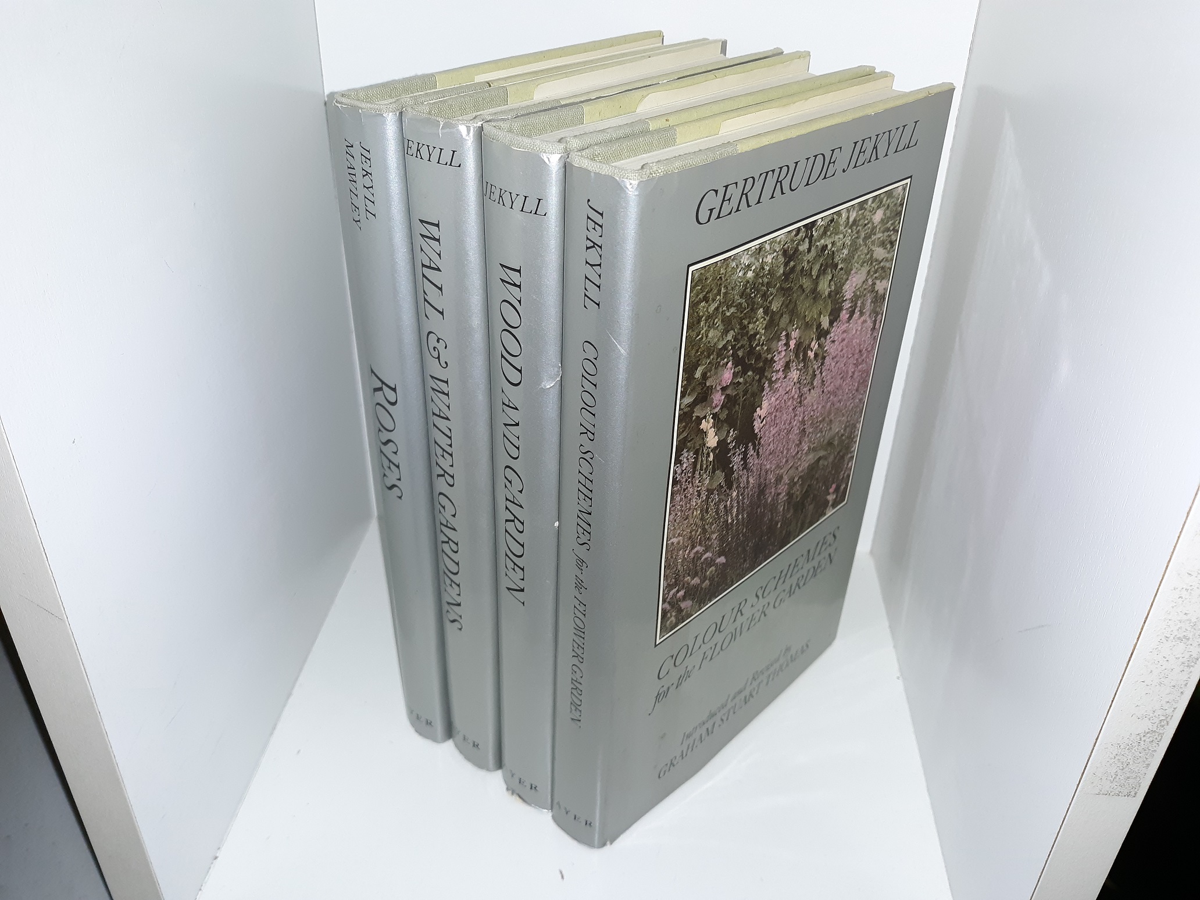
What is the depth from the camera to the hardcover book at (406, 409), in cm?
34.7
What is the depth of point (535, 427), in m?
0.31
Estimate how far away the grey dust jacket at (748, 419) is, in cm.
30.7
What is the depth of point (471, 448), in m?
0.33
